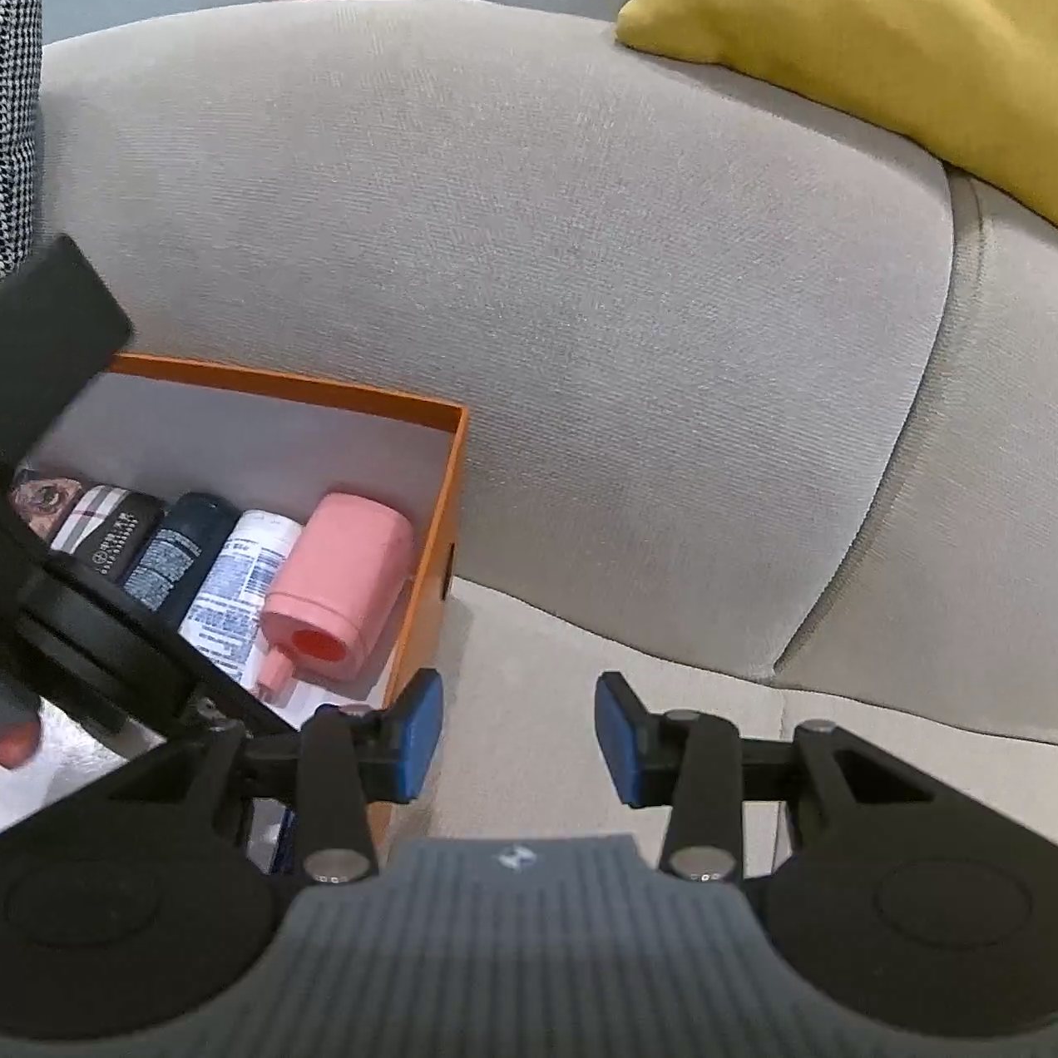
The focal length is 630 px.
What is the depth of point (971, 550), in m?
0.264
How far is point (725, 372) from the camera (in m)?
0.258
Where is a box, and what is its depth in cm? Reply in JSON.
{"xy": [265, 440], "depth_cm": 26.6}
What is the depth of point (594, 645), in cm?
33.9
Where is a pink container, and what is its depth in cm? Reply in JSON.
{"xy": [334, 590], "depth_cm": 24.8}
